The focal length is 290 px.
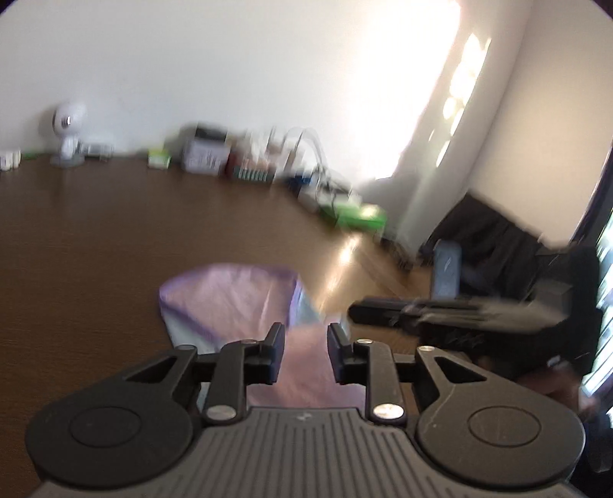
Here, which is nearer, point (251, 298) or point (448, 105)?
point (251, 298)

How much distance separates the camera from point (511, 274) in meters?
0.686

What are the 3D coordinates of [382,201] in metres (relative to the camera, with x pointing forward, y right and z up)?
(1.002, 0.282, 0.207)

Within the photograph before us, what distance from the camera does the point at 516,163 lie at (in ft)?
3.178

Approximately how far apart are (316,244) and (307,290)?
0.445ft

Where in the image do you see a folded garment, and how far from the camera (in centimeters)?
(230,299), 28.9 centimeters

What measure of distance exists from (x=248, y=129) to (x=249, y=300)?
516mm

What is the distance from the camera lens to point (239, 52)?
520 millimetres

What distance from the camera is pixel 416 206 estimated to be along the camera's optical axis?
3.620 feet

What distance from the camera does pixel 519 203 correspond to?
3.221ft

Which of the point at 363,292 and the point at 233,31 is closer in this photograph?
the point at 363,292

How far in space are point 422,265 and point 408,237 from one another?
27.36 inches

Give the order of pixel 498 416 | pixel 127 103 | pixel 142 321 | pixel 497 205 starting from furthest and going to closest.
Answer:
pixel 497 205
pixel 127 103
pixel 142 321
pixel 498 416

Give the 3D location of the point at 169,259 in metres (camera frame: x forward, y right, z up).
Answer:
(0.308, -0.159, -0.002)

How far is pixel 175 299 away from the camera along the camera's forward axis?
251 millimetres

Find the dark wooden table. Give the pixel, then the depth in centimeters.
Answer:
[96, 249], 26.9 centimeters

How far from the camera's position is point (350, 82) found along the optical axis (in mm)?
679

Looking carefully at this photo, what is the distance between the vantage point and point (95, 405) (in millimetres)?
49

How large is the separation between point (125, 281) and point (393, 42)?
88.7 centimetres
